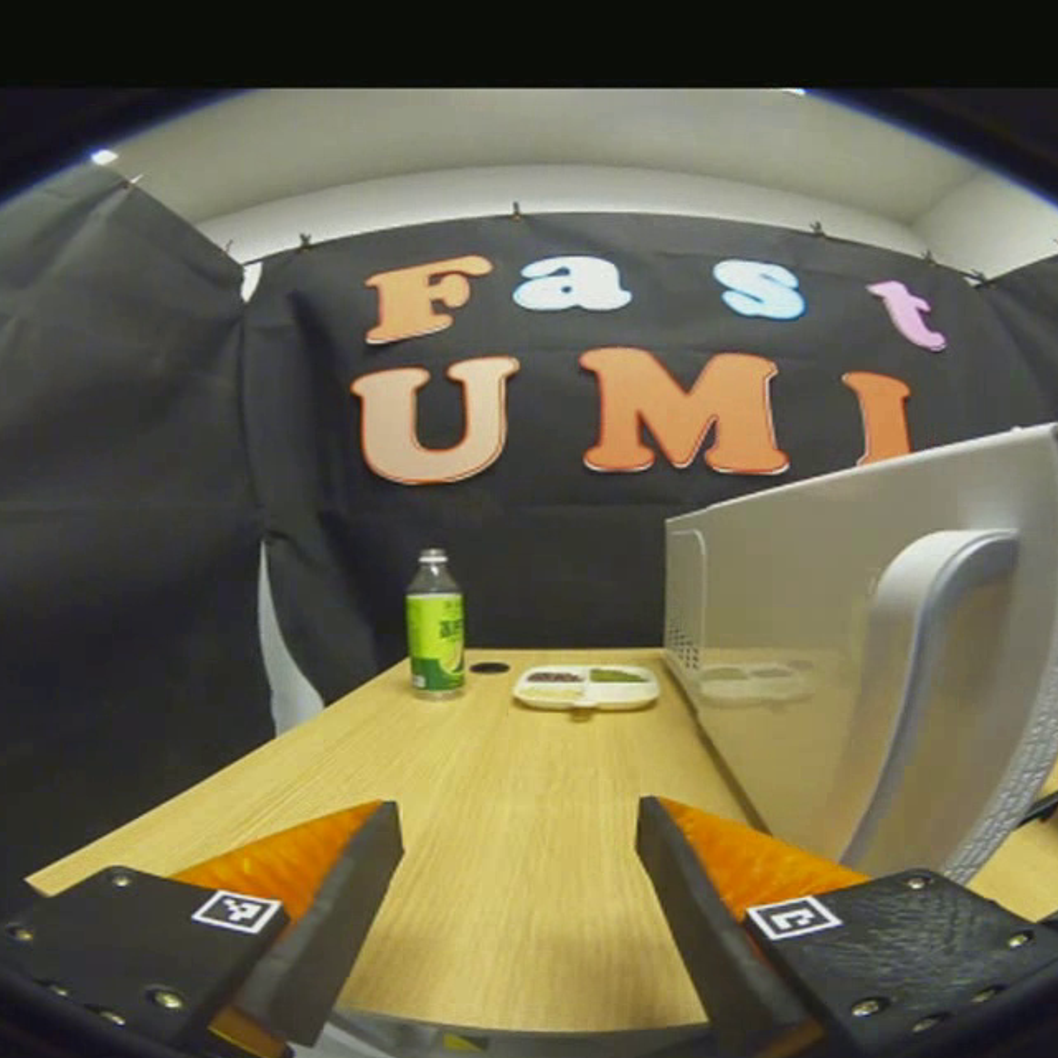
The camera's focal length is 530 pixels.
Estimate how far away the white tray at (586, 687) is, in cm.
61.0
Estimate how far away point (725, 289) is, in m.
0.788
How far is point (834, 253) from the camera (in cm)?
71.8
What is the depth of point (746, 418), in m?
0.797
